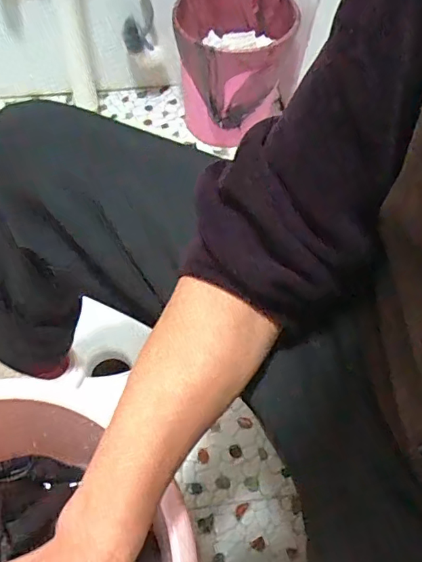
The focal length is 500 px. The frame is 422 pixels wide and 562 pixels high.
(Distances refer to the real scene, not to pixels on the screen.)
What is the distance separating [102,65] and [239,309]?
1.148 metres

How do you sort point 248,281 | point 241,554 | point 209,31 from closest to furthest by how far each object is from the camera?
point 248,281, point 241,554, point 209,31

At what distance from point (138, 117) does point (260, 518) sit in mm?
826

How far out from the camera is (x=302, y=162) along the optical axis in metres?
0.270

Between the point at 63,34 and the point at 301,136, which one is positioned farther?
the point at 63,34

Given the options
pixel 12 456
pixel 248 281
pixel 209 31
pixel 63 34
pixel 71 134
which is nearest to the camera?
pixel 248 281

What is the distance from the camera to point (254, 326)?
321mm

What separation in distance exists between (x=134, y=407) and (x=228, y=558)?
0.447 meters

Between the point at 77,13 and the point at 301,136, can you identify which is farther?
the point at 77,13

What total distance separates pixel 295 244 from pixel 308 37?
77.9cm

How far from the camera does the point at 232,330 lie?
0.314m

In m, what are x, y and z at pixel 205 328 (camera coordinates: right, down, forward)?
(-0.004, 0.030, 0.312)

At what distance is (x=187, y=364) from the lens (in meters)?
0.312

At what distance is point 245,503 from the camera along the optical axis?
69.3cm

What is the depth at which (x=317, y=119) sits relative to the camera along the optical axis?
0.262 meters

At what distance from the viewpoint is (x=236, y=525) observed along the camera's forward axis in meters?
0.679

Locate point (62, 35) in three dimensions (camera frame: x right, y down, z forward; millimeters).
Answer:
(-326, -539, 1094)

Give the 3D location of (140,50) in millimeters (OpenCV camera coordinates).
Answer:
(-139, -451, 991)

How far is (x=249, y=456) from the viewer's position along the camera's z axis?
0.718 metres

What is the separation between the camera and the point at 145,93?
1.107m

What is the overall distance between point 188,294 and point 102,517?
0.499ft

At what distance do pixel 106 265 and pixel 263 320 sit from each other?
0.155 m

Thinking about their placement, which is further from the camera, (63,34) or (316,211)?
(63,34)
